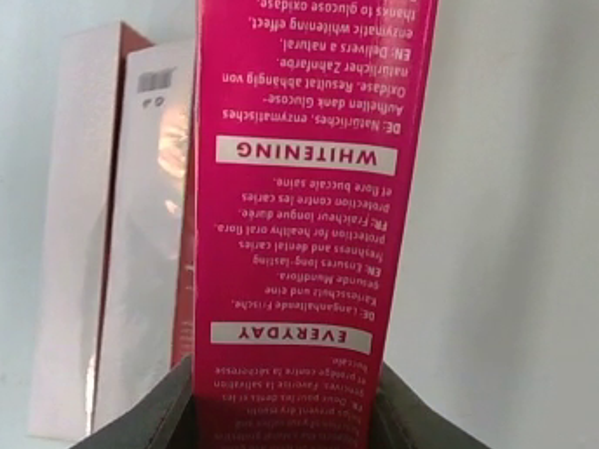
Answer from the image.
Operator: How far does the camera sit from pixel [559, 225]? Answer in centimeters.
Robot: About 27.1cm
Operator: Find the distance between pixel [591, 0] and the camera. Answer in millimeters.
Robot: About 285mm
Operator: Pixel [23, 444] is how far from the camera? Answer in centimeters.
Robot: About 37.9cm
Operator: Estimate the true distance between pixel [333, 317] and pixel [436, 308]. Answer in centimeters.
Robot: About 18.8cm
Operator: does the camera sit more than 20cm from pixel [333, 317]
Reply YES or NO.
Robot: NO
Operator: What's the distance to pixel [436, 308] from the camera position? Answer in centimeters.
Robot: About 28.7cm
